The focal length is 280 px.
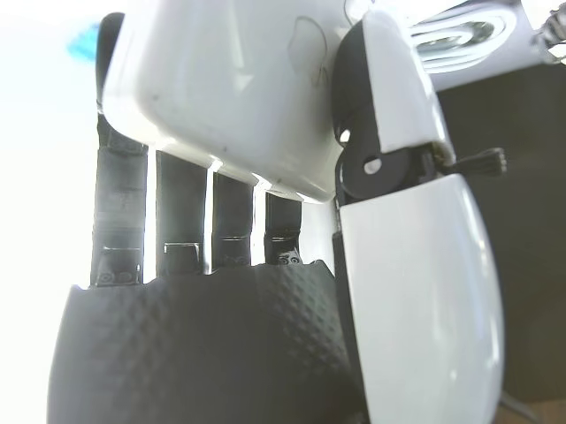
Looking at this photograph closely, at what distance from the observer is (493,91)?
575mm

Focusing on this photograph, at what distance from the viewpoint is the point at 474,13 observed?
9.79 inches

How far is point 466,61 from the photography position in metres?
0.292
